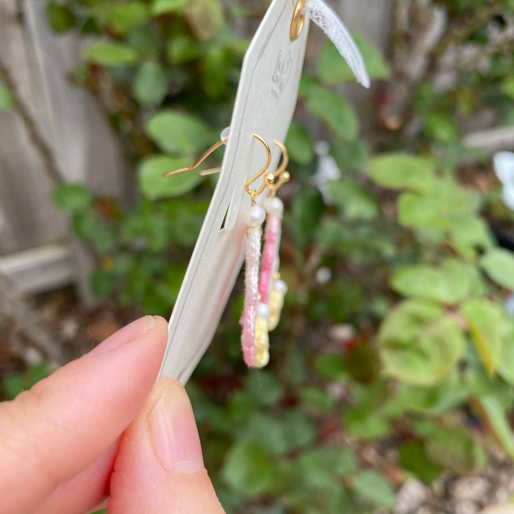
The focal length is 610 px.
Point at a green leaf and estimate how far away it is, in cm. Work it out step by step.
Location: (419, 343)
Edges: (385, 317), (452, 367)
Span in the image = √((452 - 385)² + (367 - 317)²) = 84 px
Physical span ≈ 3.8 cm
Distance from the camera = focal length × physical span / span in the image = 610 × 3.8 / 84 = 27.6 cm
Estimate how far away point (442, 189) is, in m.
0.326
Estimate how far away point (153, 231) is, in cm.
32.8
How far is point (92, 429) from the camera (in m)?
0.178
